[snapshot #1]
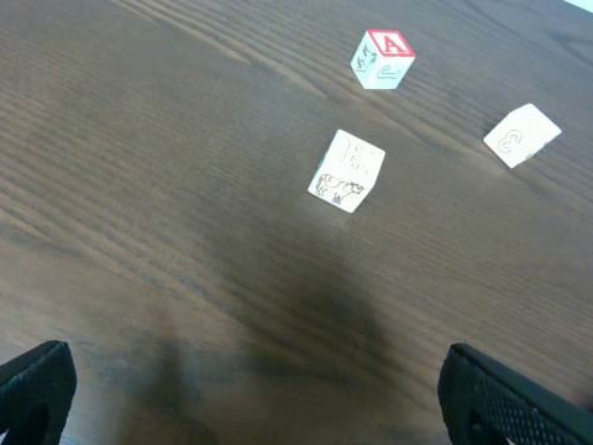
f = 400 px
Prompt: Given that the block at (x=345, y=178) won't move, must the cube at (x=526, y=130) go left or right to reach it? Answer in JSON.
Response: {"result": "left"}

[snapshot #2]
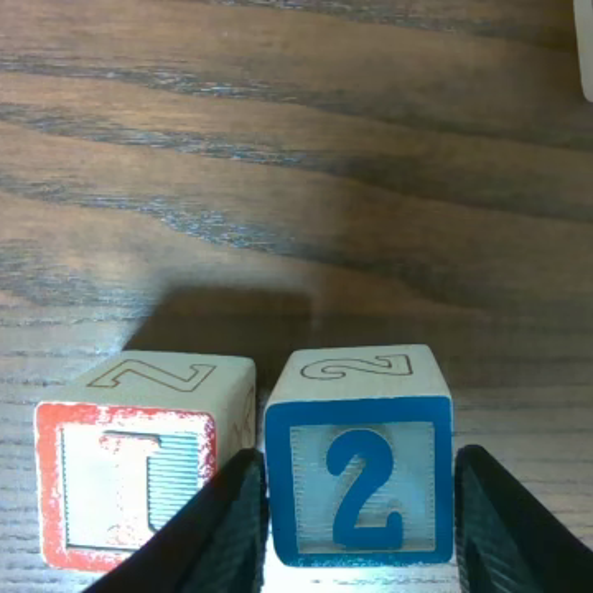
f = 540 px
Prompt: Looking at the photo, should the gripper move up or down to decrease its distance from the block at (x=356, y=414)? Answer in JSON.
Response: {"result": "up"}

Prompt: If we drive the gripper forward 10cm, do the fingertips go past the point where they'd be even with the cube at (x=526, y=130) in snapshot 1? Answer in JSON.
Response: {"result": false}

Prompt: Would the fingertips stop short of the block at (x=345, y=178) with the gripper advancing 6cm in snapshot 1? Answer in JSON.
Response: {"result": true}

